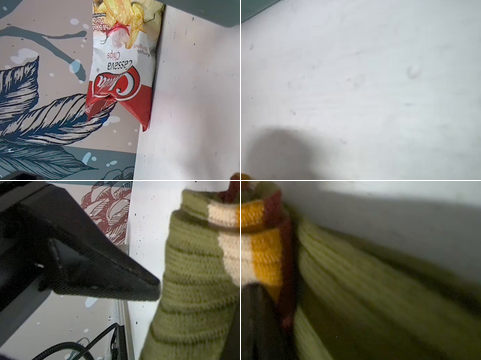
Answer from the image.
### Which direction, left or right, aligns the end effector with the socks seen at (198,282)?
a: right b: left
b

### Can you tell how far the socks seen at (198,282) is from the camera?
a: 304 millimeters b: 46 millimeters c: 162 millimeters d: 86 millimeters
d

